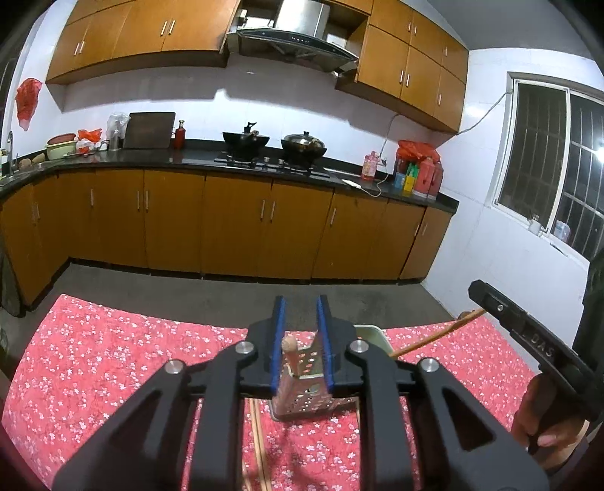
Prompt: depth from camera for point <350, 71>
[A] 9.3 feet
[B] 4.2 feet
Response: [B] 4.2 feet

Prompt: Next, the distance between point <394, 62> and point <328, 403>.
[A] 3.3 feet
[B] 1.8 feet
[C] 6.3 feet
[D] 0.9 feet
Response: [C] 6.3 feet

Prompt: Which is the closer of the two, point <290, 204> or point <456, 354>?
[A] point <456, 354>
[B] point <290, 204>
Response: [A] point <456, 354>

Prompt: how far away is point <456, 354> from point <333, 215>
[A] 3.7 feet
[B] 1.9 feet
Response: [A] 3.7 feet

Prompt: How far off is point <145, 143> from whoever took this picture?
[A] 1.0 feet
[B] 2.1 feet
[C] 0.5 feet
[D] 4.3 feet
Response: [D] 4.3 feet

